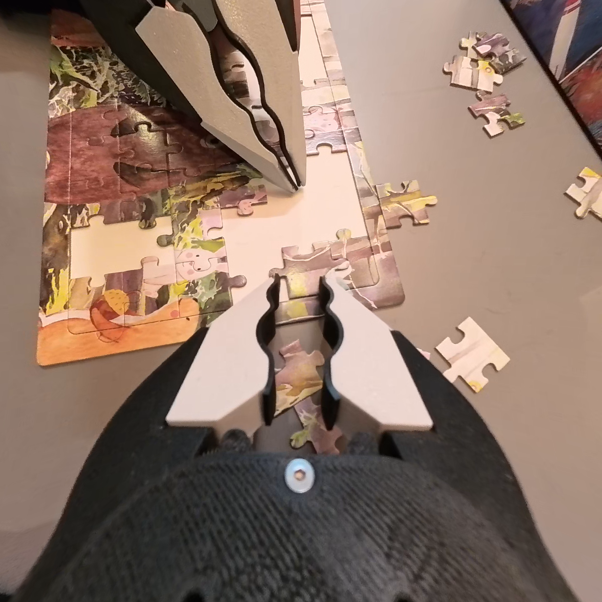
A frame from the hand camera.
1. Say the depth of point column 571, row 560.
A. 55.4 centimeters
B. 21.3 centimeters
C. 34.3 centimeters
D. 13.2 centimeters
D
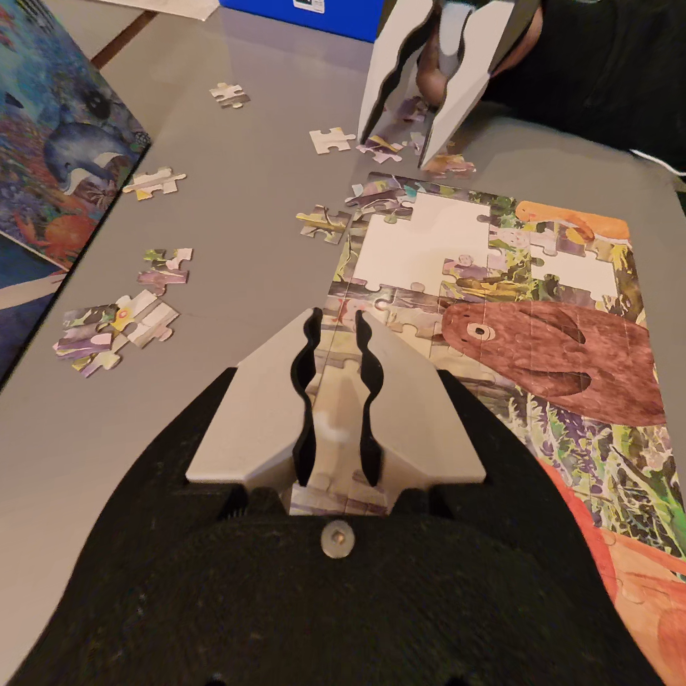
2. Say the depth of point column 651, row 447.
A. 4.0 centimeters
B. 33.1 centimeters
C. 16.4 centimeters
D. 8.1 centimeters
C
